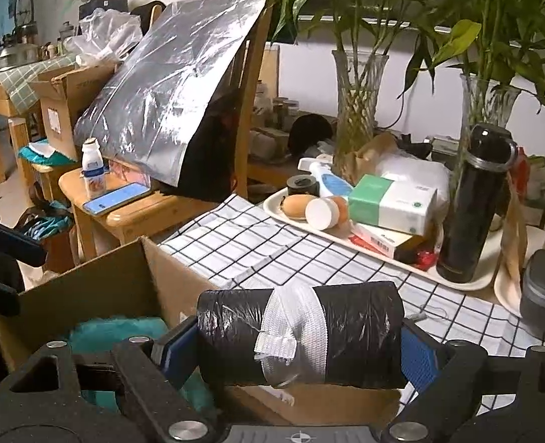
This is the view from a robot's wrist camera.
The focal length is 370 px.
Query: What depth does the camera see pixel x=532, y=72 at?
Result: 433 millimetres
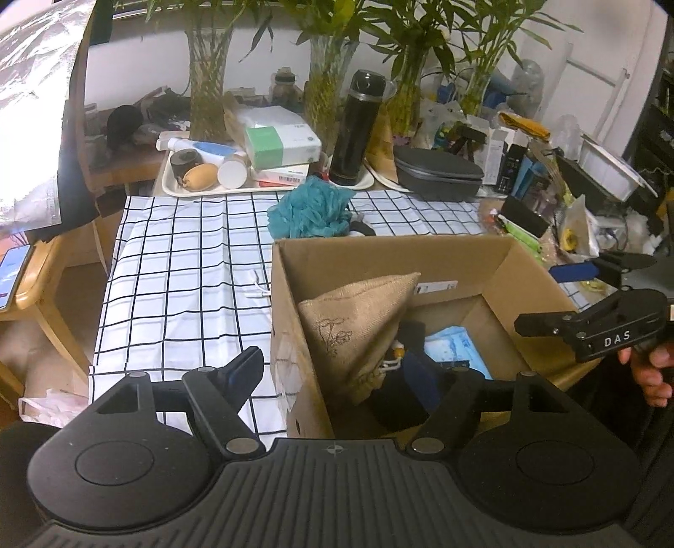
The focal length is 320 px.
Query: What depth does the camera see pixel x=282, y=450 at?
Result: 58 millimetres
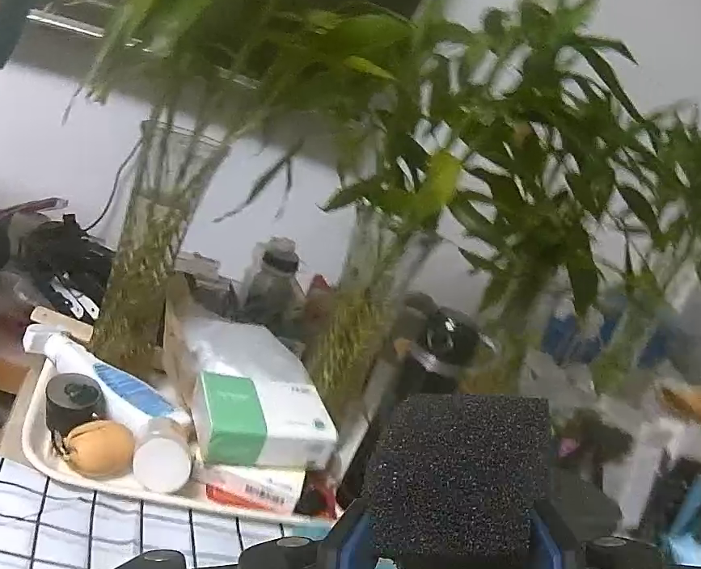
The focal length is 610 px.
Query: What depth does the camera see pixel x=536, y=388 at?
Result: 902 millimetres
